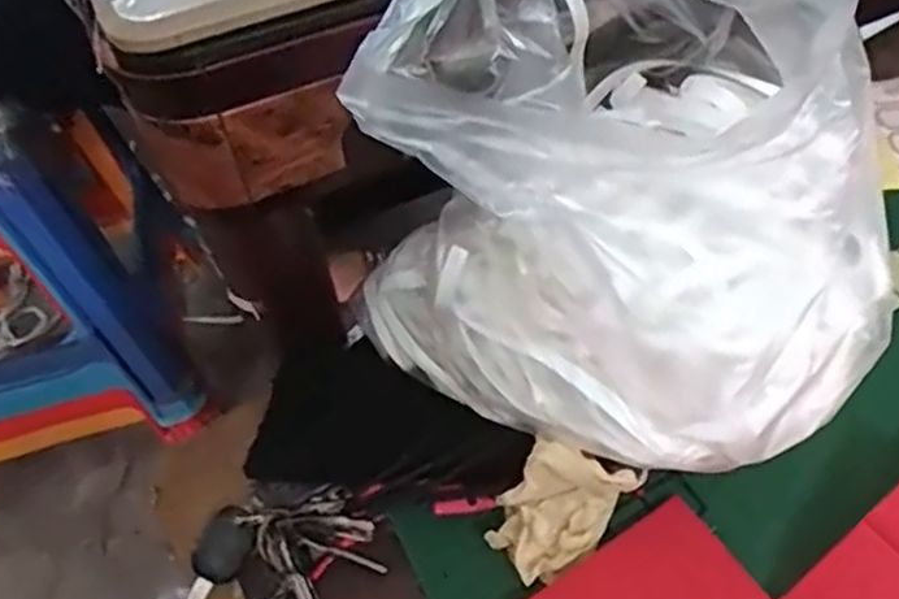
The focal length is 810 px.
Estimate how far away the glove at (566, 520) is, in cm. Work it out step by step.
Edges: (616, 468), (527, 586)
Real size ≈ 8.4 cm
Apparent size = √((616 − 527)² + (586 − 468)²) = 148 px
Depth = focal length × real size ÷ apparent size = 810 × 8.4 ÷ 148 = 46.0 cm
